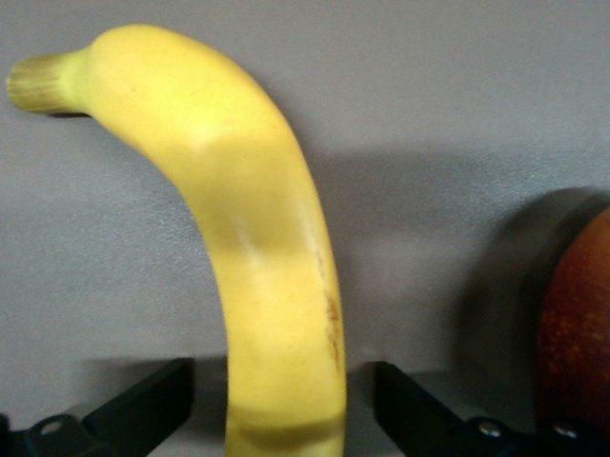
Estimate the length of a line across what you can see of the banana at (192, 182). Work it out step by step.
Physical span ≈ 13.3 cm
Opposite edges: (102, 33), (343, 433)
Apparent span = √((343 − 102)² + (433 − 33)²) = 467 px
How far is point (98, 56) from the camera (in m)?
0.104
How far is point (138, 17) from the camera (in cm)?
13.0
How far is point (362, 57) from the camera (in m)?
0.129
